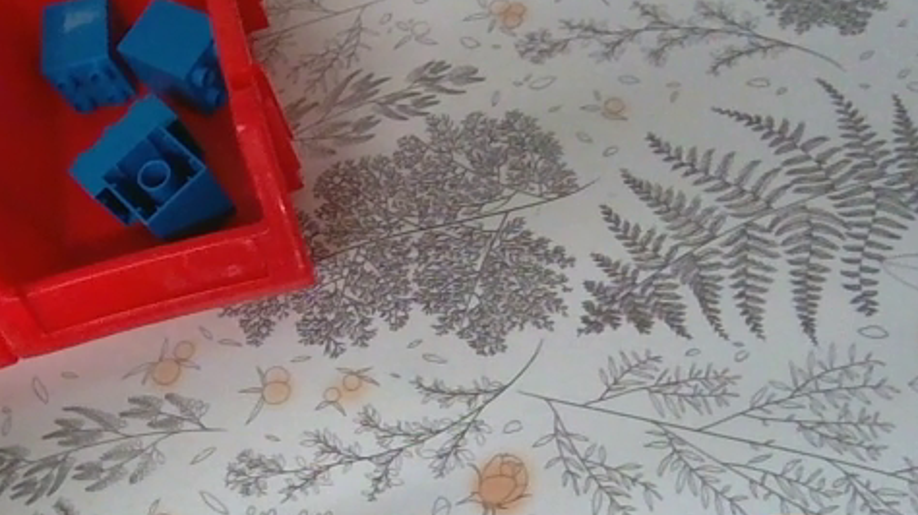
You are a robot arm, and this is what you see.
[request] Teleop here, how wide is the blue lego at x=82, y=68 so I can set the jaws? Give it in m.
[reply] 0.033 metres
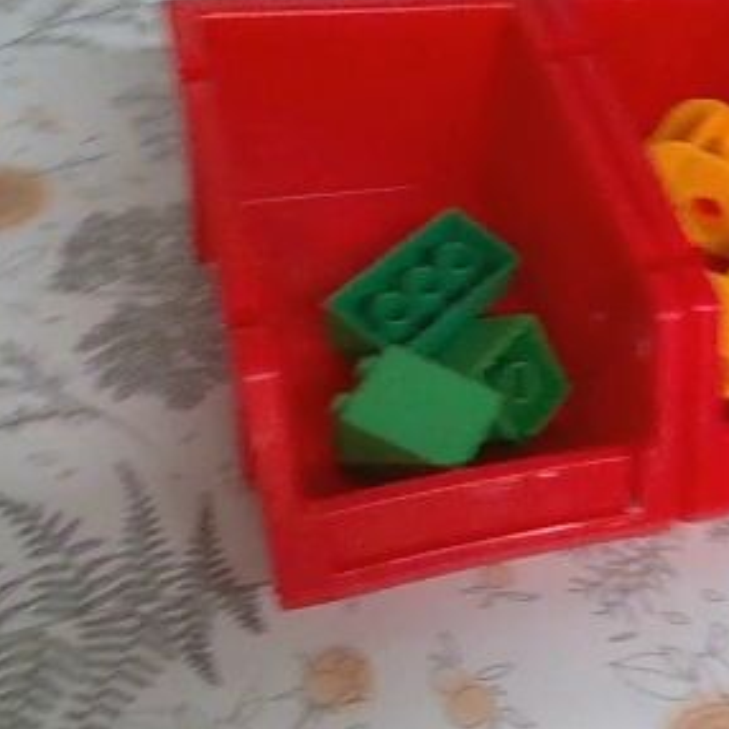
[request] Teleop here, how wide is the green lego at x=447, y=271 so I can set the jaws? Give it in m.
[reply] 0.036 metres
